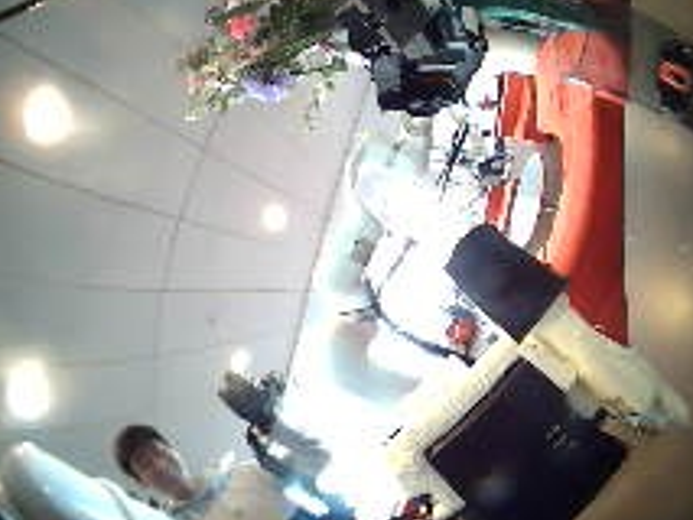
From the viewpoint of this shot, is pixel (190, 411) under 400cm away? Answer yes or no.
yes
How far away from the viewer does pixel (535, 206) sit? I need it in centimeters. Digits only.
160.6
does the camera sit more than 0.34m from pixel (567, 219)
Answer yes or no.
yes
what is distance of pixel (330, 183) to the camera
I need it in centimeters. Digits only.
376.5
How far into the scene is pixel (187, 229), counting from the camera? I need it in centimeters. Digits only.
180.3
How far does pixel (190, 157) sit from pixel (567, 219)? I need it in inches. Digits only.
95.5
